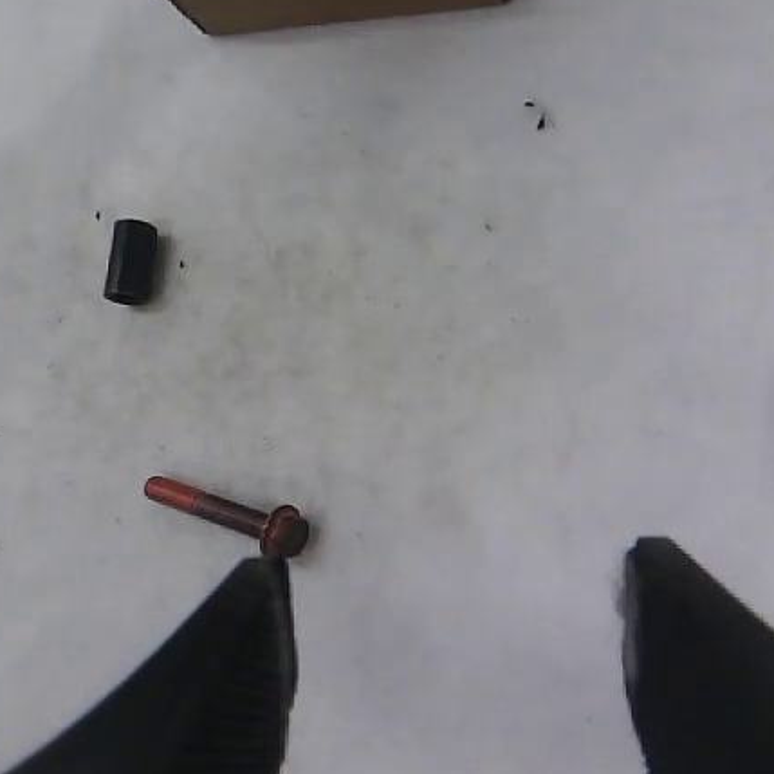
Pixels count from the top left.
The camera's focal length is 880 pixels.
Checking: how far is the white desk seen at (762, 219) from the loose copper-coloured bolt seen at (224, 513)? 225 millimetres.
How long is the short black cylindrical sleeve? 36 millimetres.
